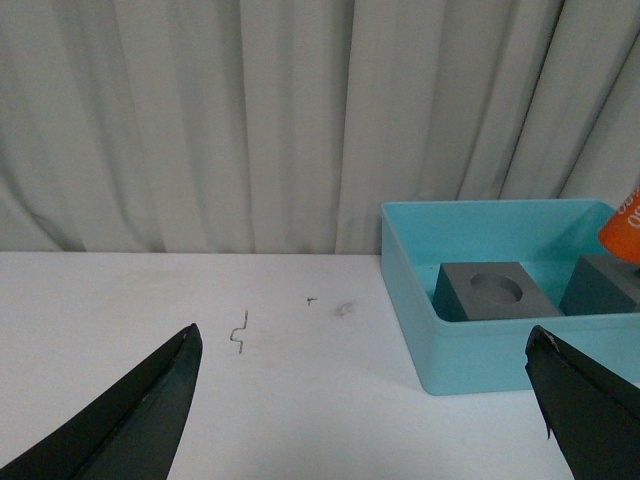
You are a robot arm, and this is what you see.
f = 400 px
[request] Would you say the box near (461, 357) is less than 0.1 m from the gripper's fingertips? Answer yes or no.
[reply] no
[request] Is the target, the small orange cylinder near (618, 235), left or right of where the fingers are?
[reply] From the hand's current position, the small orange cylinder near (618, 235) is to the right.
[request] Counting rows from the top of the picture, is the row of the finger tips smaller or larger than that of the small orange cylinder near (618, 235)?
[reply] The row number is larger for the finger tips.
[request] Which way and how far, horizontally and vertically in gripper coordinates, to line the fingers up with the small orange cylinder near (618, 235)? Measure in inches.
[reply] To center the small orange cylinder near (618, 235) on the tool axis, the gripper moves 11.0 in right and 4.4 in down.
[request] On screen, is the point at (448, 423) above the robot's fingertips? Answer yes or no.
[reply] No.
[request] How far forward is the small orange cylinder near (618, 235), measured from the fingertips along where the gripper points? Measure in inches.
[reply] The forward offset of the small orange cylinder near (618, 235) from the gripper's fingertips along the tool axis is 10.1 in.
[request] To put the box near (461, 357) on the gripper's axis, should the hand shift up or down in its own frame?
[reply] In the gripper's own frame, pointing straight at the box near (461, 357) requires the gripper to move down.
